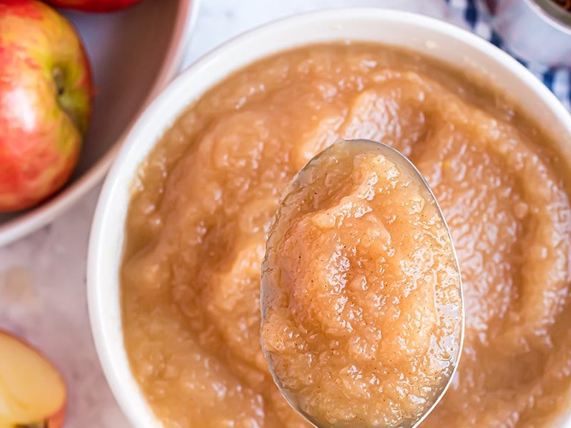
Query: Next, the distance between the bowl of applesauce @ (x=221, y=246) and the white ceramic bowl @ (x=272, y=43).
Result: roughly 6.5 cm
